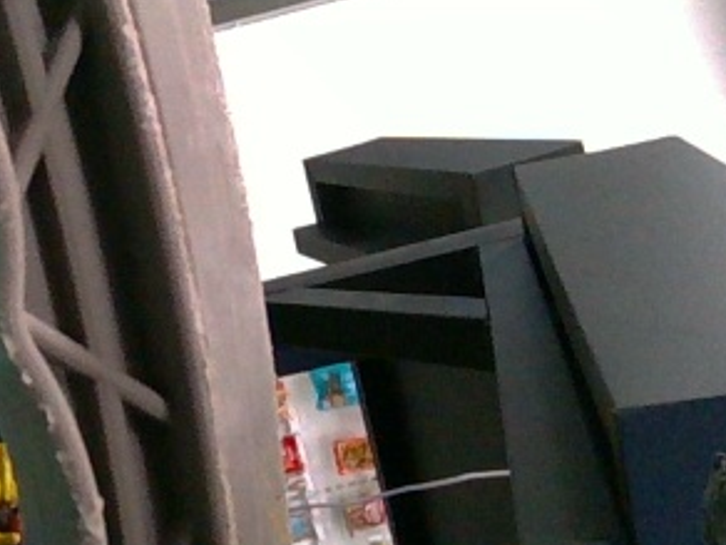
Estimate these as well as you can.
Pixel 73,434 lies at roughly 9 cm from the camera.
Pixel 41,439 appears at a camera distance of 9 cm.
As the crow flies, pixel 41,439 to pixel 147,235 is 2 cm.
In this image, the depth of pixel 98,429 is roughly 9 cm.
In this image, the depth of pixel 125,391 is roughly 9 cm.
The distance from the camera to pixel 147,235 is 9 cm.
